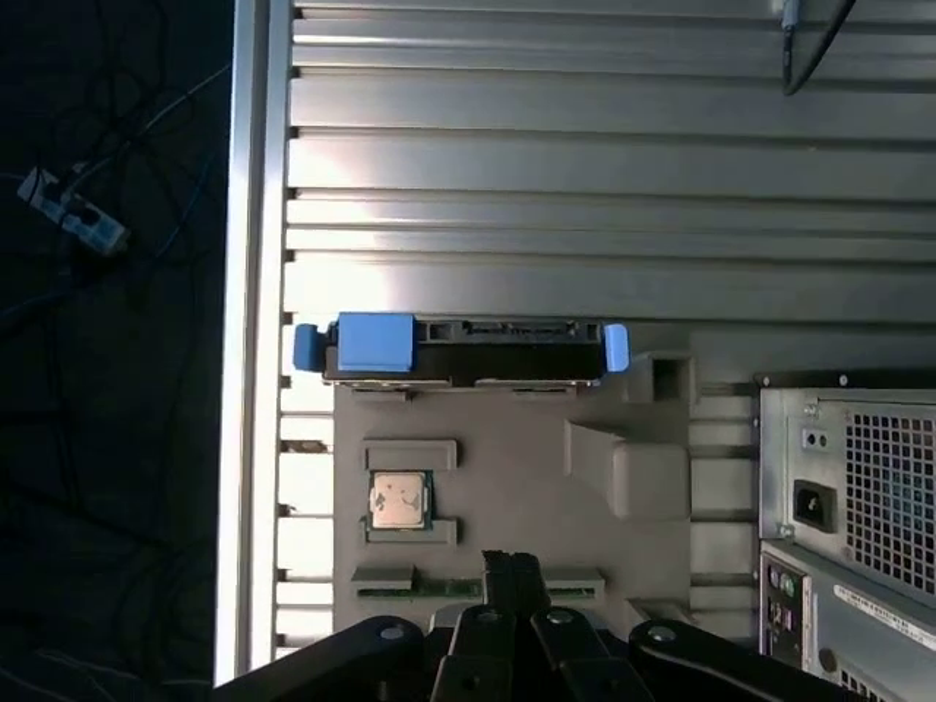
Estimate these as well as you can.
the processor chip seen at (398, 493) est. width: 1.4 inches
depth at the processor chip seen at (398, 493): 13.5 inches
